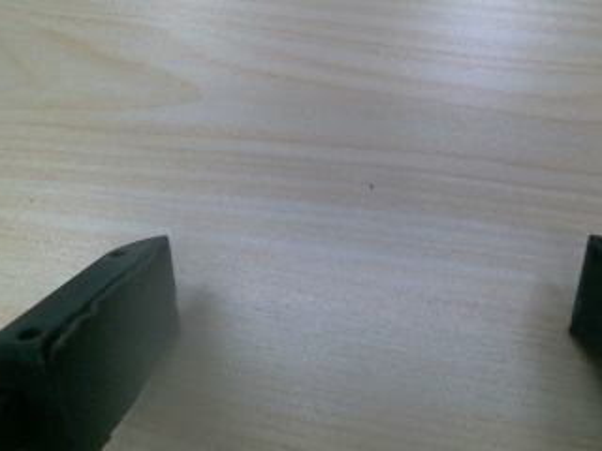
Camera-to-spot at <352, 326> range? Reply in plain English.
I'd say 0.100 m.
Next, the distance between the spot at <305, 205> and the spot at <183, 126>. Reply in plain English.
Estimated: 0.048 m.
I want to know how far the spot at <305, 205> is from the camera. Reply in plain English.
0.116 m from the camera.
